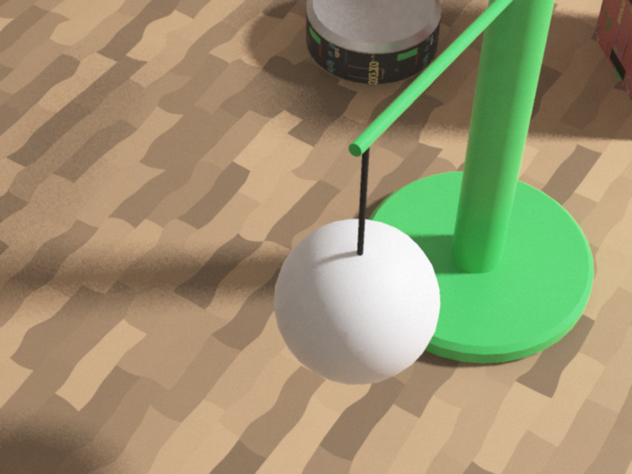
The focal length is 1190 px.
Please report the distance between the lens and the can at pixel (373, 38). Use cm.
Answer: ~72.0 centimetres
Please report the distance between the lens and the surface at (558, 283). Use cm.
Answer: ~62.8 centimetres
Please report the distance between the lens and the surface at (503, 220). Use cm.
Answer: ~60.2 centimetres
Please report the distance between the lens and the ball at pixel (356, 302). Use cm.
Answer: ~44.5 centimetres
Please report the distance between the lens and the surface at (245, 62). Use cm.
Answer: ~75.7 centimetres
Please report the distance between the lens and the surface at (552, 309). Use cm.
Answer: ~61.7 centimetres
